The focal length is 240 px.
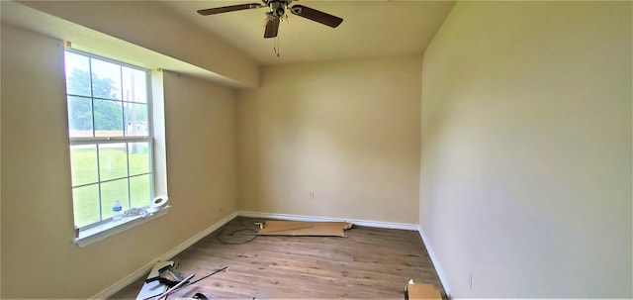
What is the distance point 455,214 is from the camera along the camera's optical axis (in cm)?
203

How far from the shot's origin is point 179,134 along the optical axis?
2.93 m

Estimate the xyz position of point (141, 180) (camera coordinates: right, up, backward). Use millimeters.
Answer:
(-1948, -342, -2645)

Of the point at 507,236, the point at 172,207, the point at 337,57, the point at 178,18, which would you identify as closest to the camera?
the point at 507,236

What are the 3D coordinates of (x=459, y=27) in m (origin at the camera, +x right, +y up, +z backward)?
(1.18, 1.01, -1.96)

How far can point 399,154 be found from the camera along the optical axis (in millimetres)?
3598

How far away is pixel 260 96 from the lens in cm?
402

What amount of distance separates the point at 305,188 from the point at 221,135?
1599mm

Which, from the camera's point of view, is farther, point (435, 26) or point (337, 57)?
point (337, 57)

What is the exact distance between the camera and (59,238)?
1815 mm

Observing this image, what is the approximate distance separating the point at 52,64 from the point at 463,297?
3.51 metres

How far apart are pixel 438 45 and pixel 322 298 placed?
281cm

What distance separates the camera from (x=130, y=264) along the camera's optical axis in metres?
2.34

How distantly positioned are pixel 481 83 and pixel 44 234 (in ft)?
10.6

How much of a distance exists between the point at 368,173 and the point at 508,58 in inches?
104

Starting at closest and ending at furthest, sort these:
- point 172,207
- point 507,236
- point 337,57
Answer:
point 507,236, point 172,207, point 337,57

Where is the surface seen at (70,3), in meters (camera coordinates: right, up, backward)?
(-1.56, 0.93, -1.50)

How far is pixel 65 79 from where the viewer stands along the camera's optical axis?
1.83m

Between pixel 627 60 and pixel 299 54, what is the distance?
3.18m

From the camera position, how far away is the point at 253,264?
8.77ft

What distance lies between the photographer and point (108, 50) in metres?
2.02

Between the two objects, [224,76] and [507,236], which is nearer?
[507,236]
